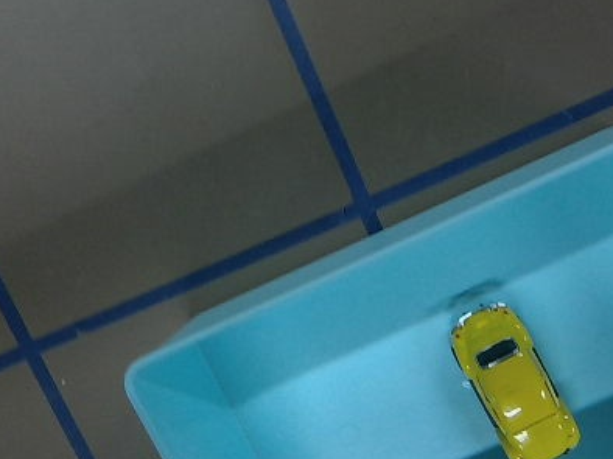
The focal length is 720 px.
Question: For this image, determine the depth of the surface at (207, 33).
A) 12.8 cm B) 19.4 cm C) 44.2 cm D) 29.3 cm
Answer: C

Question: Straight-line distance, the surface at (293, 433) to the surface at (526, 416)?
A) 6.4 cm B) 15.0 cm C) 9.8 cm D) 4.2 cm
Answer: B

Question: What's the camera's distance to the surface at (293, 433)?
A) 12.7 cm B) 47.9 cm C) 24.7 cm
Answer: B

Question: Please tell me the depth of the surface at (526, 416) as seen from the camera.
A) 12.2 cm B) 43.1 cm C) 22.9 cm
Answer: B

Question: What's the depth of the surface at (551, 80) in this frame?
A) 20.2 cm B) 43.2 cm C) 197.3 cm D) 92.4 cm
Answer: B

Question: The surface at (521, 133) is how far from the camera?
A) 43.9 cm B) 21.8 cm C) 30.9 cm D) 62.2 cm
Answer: A

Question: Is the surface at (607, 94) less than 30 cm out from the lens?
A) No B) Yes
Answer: A

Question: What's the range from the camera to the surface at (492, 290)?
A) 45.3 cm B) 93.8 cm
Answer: A

